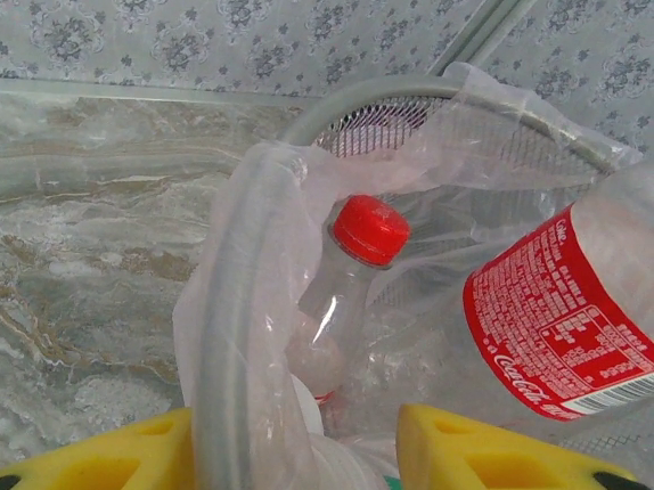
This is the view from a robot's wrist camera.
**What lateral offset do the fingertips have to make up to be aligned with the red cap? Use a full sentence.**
In the left-right direction, the red cap is displaced from the claw by 0.028 meters right.

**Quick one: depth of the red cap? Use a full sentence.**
The depth of the red cap is 0.176 meters.

